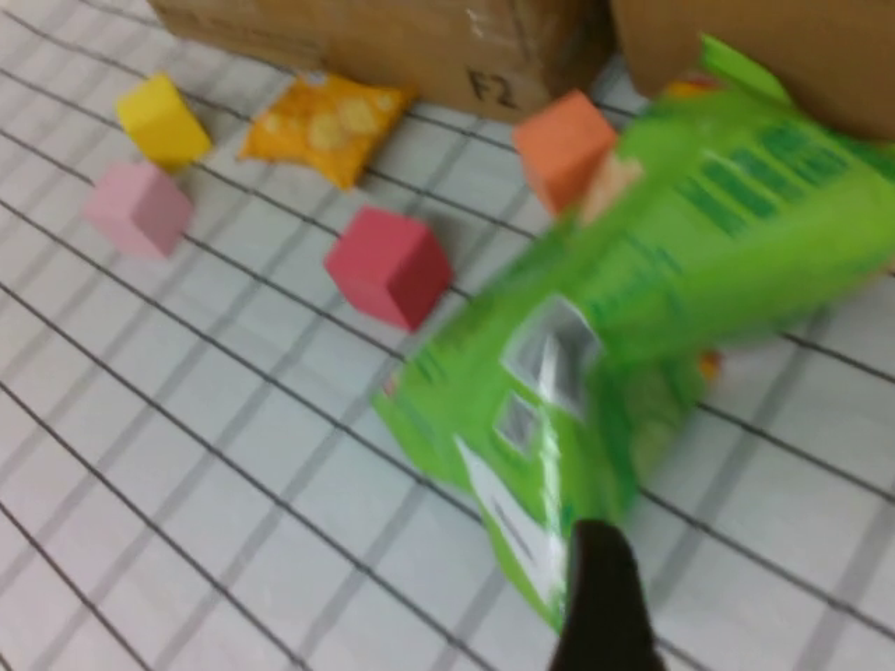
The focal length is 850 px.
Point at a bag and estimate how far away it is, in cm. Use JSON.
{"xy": [657, 266], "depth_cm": 25.1}
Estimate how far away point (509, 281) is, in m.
0.30
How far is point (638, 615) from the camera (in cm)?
8.8
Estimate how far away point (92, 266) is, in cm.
46.0
